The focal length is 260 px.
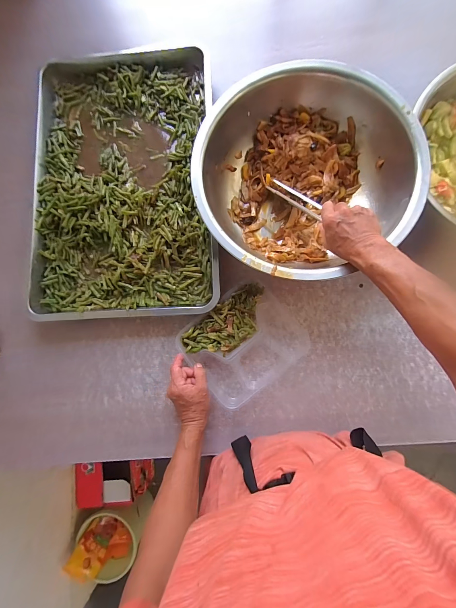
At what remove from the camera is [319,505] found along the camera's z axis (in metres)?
0.243

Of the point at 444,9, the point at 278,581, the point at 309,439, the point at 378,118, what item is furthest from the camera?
the point at 444,9

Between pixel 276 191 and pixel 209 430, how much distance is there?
0.489 metres

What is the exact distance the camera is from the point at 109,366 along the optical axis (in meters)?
0.538

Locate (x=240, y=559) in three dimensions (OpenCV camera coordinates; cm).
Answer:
(1.1, 21.8, 22.4)

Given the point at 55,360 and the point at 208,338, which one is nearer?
the point at 208,338

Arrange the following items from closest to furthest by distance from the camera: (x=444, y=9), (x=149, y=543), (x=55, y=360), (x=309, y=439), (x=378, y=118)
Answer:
(x=149, y=543)
(x=309, y=439)
(x=378, y=118)
(x=55, y=360)
(x=444, y=9)

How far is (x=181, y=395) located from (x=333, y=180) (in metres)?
0.509

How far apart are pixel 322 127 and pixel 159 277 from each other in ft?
1.479

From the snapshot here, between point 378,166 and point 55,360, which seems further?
point 55,360

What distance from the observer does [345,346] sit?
507 mm

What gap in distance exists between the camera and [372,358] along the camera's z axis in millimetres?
502

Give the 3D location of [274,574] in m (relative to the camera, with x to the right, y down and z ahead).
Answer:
(0.037, 0.211, 0.205)

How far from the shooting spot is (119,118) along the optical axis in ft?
1.887

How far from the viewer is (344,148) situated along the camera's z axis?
0.509 metres

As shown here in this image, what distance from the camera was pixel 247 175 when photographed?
55.1 cm

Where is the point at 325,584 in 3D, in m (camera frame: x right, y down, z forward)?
(0.069, 0.198, 0.184)

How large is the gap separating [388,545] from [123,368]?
1.582 ft

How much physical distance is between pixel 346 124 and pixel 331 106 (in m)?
0.046

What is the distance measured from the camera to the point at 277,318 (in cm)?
52.4

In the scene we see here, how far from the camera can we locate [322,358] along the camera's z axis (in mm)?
510

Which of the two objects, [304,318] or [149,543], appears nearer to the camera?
[149,543]

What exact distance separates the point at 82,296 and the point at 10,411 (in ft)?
1.005
